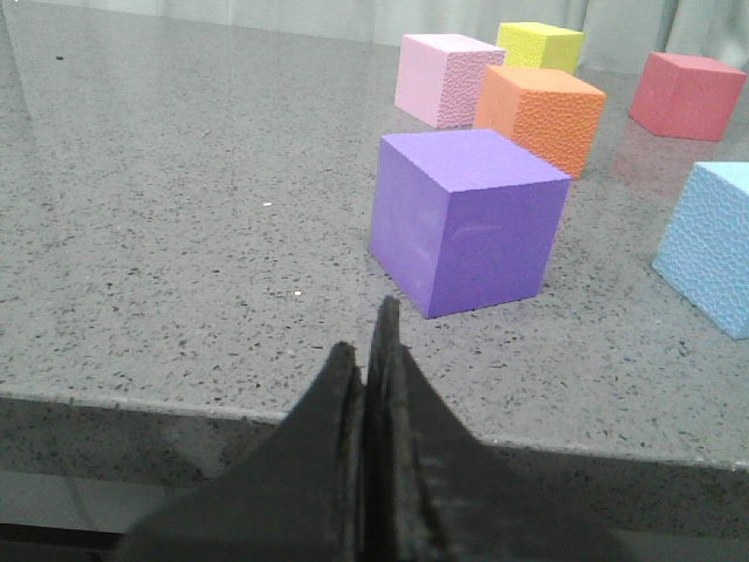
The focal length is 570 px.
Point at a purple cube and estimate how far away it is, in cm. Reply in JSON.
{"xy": [468, 223], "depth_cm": 22.1}
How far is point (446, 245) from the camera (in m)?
0.222
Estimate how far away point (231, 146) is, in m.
0.381
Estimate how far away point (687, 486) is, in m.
0.191
